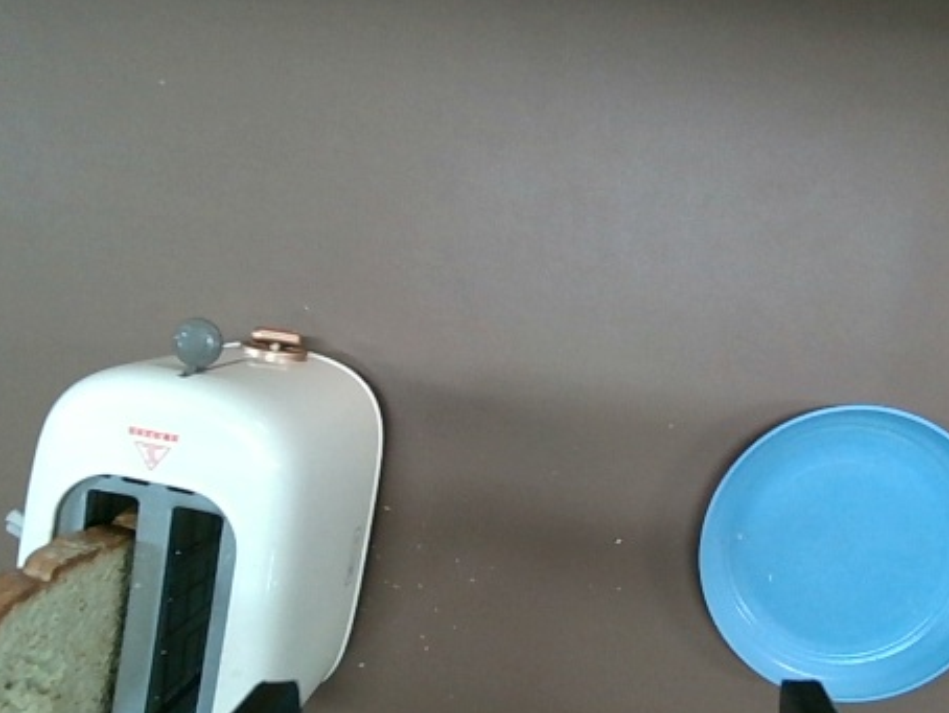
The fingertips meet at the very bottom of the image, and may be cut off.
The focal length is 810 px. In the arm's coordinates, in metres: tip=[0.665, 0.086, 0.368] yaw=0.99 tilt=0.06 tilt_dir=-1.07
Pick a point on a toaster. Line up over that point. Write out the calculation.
Toaster: pixel (241, 450)
Where the gripper would land: (595, 405)
Error right in the image: about -0.160 m
Error up in the image: about 0.007 m (measured parallel to the ground, though from here the point appears below the landing spot)
Image right, in the arm's axes = (cos(yaw), sin(yaw)) = (cos(0.99), sin(0.99)) = (0.549, 0.836)
Image up, in the arm's axes = (-sin(yaw), cos(yaw)) = (-0.836, 0.549)
Move = error right * image right + error up * image up = -0.160 * (0.549, 0.836) + 0.007 * (-0.836, 0.549) = (-0.094, -0.130) m
New position = tip + move = (0.665, 0.086) + (-0.094, -0.130) = (0.571, -0.044) m
Distance to move = sqrt((-0.094)^2 + (-0.130)^2) = 0.160 m
Lined up before the move (within 0.02 m)? 0.160 >= 0.02, so no
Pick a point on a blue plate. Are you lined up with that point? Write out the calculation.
Blue plate: pixel (853, 544)
Where the gripper would land: (595, 405)
Error right in the image: about 0.171 m
Error up in the image: about -0.096 m
Image right, in the arm's axes = (cos(yaw), sin(yaw)) = (cos(0.99), sin(0.99)) = (0.549, 0.836)
Image up, in the arm's axes = (-sin(yaw), cos(yaw)) = (-0.836, 0.549)
Move = error right * image right + error up * image up = 0.171 * (0.549, 0.836) + (-0.096) * (-0.836, 0.549) = (0.174, 0.090) m
New position = tip + move = (0.665, 0.086) + (0.174, 0.090) = (0.839, 0.176) m
Distance to move = sqrt(0.174^2 + 0.090^2) = 0.196 m
Lined up (within 0.02 m)? 0.196 >= 0.02, so no
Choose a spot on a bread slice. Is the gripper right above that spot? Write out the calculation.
Bread slice: pixel (28, 659)
Where the gripper would land: (595, 405)
Error right in the image: about -0.235 m
Error up in the image: about -0.072 m
Image right, in the arm's axes = (cos(yaw), sin(yaw)) = (cos(0.99), sin(0.99)) = (0.549, 0.836)
Image up, in the arm's axes = (-sin(yaw), cos(yaw)) = (-0.836, 0.549)
Move = error right * image right + error up * image up = -0.235 * (0.549, 0.836) + (-0.072) * (-0.836, 0.549) = (-0.069, -0.236) m
New position = tip + move = (0.665, 0.086) + (-0.069, -0.236) = (0.596, -0.150) m
Distance to move = sqrt((-0.069)^2 + (-0.236)^2) = 0.246 m
Lined up (within 0.02 m)? 0.246 >= 0.02, so no
